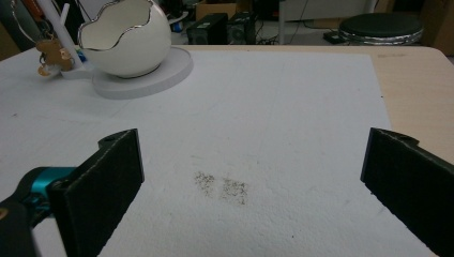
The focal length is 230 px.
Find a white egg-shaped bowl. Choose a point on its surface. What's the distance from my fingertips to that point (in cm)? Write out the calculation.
Where the fingertips would meet: at (245, 141), depth ≈ 11.2 cm
White egg-shaped bowl: at (125, 41), depth ≈ 30.3 cm
Ahead = object depth − fingertip depth = 30.3 − 11.2 = 19.1 cm
Right of the fingertips ≈ -14.1 cm
Down from the fingertips ≈ -12.0 cm
Distance = √(ahead² + right² + down²) = √(19.1² + (-14.1)² + (-12.0)²) = 26.6 cm
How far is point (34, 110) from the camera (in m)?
0.345
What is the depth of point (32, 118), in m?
0.329
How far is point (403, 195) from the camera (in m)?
0.071
